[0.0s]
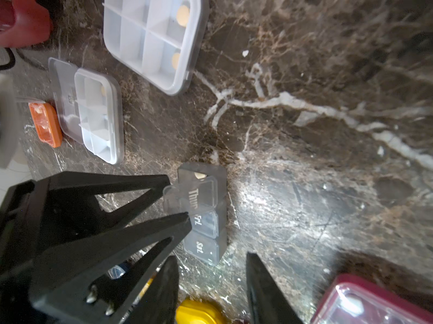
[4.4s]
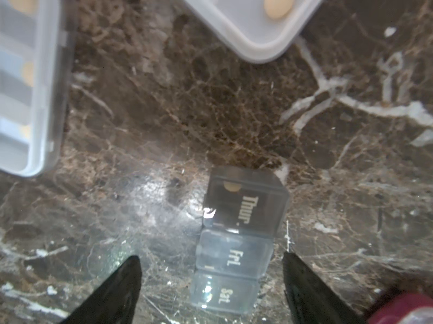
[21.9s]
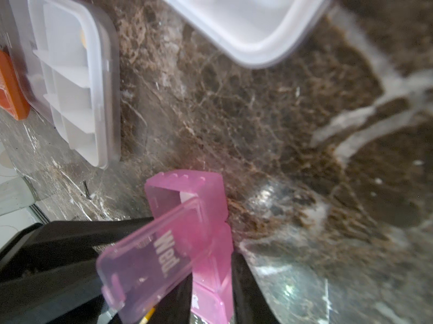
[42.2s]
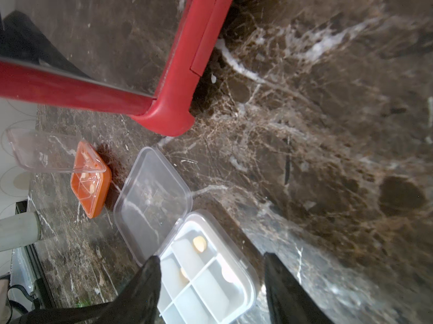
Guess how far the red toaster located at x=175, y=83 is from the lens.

approx. 10.5 cm

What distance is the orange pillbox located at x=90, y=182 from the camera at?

approx. 20.8 cm

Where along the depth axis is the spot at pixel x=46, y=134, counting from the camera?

approx. 32.2 cm

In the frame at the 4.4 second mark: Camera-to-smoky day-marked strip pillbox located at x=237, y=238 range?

approx. 9.6 cm

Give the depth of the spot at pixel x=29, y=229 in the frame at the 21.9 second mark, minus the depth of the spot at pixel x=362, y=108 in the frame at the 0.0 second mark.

2.9 cm

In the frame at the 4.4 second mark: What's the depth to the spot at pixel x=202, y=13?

approx. 7.1 cm

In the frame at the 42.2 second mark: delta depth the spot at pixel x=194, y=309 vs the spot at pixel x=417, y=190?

approx. 5.7 cm

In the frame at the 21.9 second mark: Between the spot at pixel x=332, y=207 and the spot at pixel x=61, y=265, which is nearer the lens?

the spot at pixel x=332, y=207

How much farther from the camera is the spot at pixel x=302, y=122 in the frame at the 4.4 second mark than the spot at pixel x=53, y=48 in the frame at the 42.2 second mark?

3.1 cm

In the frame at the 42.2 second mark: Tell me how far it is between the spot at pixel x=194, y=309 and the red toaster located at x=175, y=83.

approx. 15.1 cm

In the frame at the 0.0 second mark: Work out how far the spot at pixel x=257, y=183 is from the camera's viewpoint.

approx. 14.4 cm

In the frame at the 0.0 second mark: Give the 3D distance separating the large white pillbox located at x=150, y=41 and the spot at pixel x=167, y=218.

approx. 12.0 cm

